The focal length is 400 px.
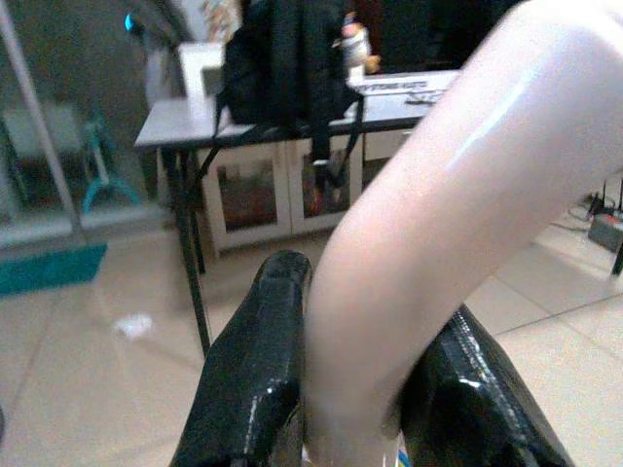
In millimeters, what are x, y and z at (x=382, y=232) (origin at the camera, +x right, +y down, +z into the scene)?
(11, 0, 60)

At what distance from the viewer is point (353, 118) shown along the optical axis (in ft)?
2.84

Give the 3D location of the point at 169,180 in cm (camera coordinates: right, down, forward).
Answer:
(-30.7, -11.2, 85.1)

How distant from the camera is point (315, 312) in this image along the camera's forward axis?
0.07 meters

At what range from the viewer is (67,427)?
904 mm

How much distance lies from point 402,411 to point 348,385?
0.01 meters

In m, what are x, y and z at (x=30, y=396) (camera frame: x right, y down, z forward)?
(-0.700, 0.407, 0.983)

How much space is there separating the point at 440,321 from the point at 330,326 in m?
0.02

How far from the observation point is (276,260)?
0.267 feet

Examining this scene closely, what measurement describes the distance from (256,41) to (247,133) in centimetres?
18.8

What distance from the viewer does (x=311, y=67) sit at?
76.4 centimetres

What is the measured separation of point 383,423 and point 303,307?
0.99 inches

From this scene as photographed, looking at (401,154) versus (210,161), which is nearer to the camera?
(401,154)

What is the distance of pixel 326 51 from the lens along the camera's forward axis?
759 millimetres

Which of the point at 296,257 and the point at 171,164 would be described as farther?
the point at 171,164

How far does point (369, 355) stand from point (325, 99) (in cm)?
78.0

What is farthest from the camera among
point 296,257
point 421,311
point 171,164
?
point 171,164

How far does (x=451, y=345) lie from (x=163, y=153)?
2.796ft

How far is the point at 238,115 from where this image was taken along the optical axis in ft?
2.81

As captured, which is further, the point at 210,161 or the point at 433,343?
the point at 210,161

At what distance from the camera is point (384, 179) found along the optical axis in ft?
0.21

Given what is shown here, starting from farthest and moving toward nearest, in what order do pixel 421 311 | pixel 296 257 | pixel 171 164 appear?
pixel 171 164
pixel 296 257
pixel 421 311

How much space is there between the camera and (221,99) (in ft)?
2.81
